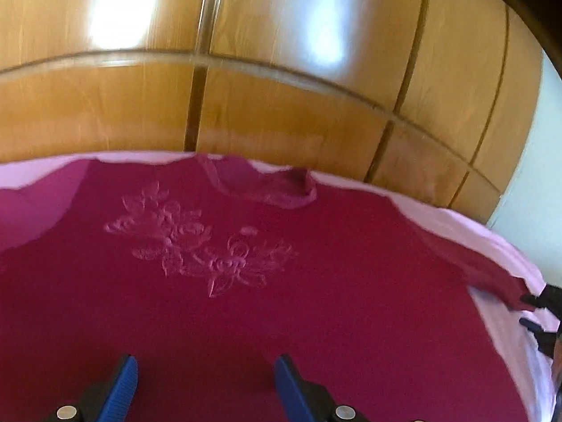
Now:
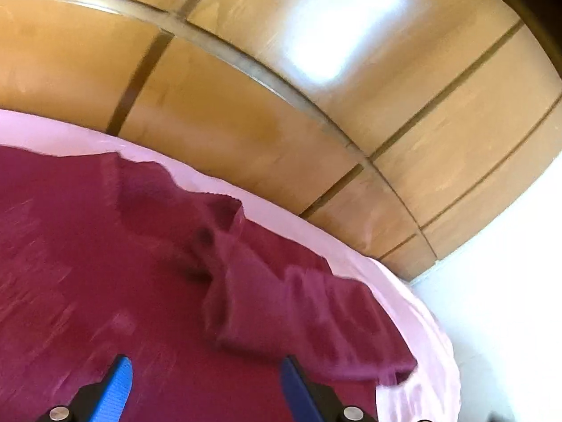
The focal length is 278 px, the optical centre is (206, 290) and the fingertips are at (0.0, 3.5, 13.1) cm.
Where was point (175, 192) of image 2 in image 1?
[257, 169]
